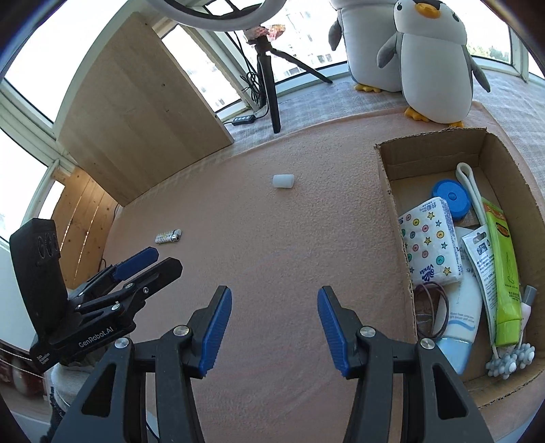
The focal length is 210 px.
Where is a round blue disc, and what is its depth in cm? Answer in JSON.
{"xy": [451, 191], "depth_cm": 16.5}
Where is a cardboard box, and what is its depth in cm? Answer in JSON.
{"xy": [413, 163], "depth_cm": 19.6}
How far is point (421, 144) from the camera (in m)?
0.17
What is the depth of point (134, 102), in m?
0.33
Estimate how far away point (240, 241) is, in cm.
30.4
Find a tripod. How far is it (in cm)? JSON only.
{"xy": [267, 88], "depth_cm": 32.0}
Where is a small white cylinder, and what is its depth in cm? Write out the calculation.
Location: (281, 180)
Edge pixels: (272, 181), (294, 181)
Span in the image = 294 - 272 = 22 px
Real span: about 3.2 cm
Depth = focal length * real span / span in the image = 210 * 3.2 / 22 = 30.5 cm
